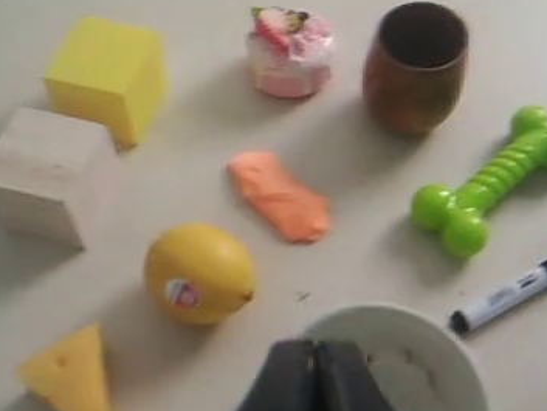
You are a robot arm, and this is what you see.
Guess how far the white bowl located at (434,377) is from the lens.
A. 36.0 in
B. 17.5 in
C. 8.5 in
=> B
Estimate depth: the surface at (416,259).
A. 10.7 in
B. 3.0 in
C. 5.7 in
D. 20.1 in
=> D
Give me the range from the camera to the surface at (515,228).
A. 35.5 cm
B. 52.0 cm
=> B
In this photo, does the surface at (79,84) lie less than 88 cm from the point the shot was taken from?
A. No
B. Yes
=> B
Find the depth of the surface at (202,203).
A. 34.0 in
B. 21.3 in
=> B
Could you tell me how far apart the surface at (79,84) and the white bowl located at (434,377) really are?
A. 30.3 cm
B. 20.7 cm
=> A
